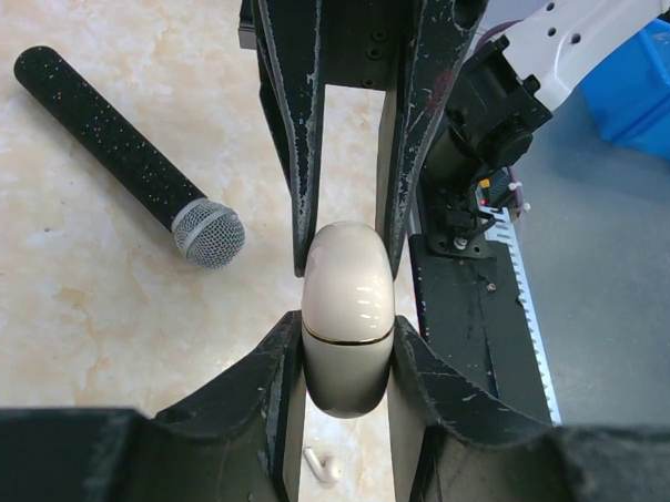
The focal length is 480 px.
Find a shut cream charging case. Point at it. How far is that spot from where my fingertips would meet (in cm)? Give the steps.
Where the fingertips would meet: pixel (344, 328), depth ~ 14.9 cm
Shut cream charging case: pixel (347, 300), depth ~ 11.0 cm
Forward = object depth - fingertip depth = 11.0 - 14.9 = -3.9 cm
Right of the fingertips ~ 0.1 cm
Down from the fingertips ~ -1.1 cm
Distance = sqrt(forward**2 + right**2 + down**2) = sqrt((-3.9)**2 + 0.1**2 + (-1.1)**2) = 4.1 cm
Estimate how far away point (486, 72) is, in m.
0.405
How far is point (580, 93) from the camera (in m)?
0.727
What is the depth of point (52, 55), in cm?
38.0
